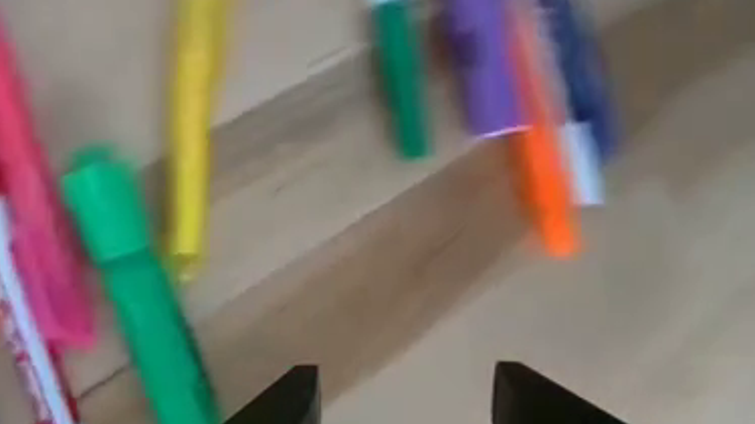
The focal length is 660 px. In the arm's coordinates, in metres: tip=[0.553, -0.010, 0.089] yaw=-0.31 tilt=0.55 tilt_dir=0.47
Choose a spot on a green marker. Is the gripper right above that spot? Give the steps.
Green marker: pixel (148, 326)
Where the gripper would land: (264, 347)
Error right in the picture ~ -0.034 m
Error up in the picture ~ 0.008 m
Picture right, in the arm's axes = (cos(yaw), sin(yaw)) = (cos(-0.31), sin(-0.31)) = (0.952, -0.305)
Picture up, in the arm's axes = (-sin(yaw), cos(yaw)) = (0.305, 0.952)
Move = error right * picture right + error up * picture up = -0.034 * (0.952, -0.305) + 0.008 * (0.305, 0.952) = (-0.030, 0.018) m
Goal = tip + move = (0.553, -0.010) + (-0.030, 0.018) = (0.523, 0.008) m
Length of the move = sqrt((-0.030)**2 + 0.018**2) = 0.035 m
Lined up (within 0.02 m)? 0.035 >= 0.02, so no
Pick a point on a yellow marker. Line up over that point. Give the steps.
Yellow marker: pixel (194, 106)
Where the gripper would land: (264, 347)
Error right in the picture ~ -0.022 m
Error up in the picture ~ 0.066 m
Picture right, in the arm's axes = (cos(yaw), sin(yaw)) = (cos(-0.31), sin(-0.31)) = (0.952, -0.305)
Picture up, in the arm's axes = (-sin(yaw), cos(yaw)) = (0.305, 0.952)
Move = error right * picture right + error up * picture up = -0.022 * (0.952, -0.305) + 0.066 * (0.305, 0.952) = (-0.001, 0.070) m
Goal = tip + move = (0.553, -0.010) + (-0.001, 0.070) = (0.552, 0.060) m
Length of the move = sqrt((-0.001)**2 + 0.070**2) = 0.070 m
Lined up to begin with (within 0.02 m)? 0.070 >= 0.02, so no
